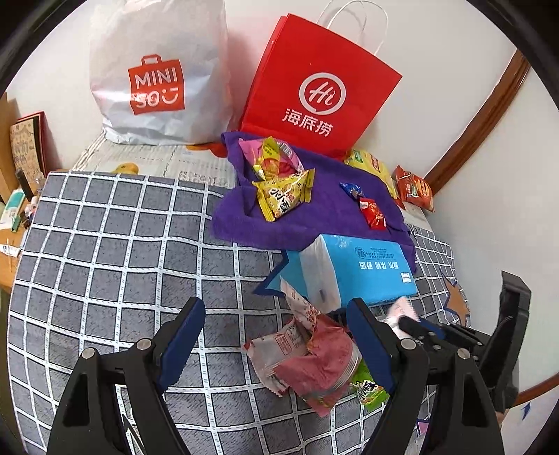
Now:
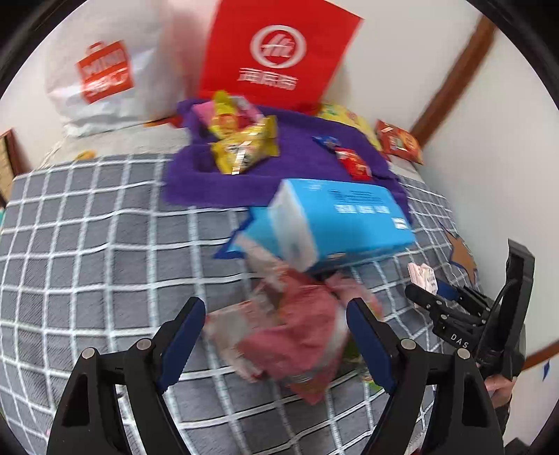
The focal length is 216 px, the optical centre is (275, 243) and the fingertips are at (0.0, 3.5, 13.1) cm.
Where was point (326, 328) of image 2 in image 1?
[343, 360]
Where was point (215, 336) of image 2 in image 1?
[253, 359]
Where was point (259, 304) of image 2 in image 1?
[290, 336]
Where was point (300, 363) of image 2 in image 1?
[322, 384]
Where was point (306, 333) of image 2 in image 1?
[328, 362]
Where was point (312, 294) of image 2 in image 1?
[334, 334]
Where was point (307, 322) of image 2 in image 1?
[330, 354]
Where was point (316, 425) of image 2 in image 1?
[319, 435]
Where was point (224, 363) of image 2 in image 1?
[257, 381]
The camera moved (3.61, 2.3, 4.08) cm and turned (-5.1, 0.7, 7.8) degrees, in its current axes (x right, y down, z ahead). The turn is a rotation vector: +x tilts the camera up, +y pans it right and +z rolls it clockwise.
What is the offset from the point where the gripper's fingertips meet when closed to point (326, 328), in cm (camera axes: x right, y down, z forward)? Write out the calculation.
In image 1: (343, 360)
Lens distortion: too large to triangulate
Depth ≈ 12.9 cm
Right of the camera ≈ 3.3 cm
Down from the camera ≈ 5.5 cm
From the fingertips = (right, down, depth) − fingertips = (3.3, 5.5, 12.9) − (0.0, 3.5, 13.1) = (3.3, 2.0, -0.2) cm
Between the fingers? no
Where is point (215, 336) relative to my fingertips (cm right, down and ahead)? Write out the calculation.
In image 1: (253, 359)
Lens distortion: too large to triangulate
Depth ≈ 14.7 cm
Right of the camera ≈ -4.5 cm
Down from the camera ≈ 7.0 cm
From the fingertips = (right, down, depth) − fingertips = (-4.5, 7.0, 14.7) − (0.0, 3.5, 13.1) = (-4.5, 3.5, 1.6) cm
Between the fingers? no
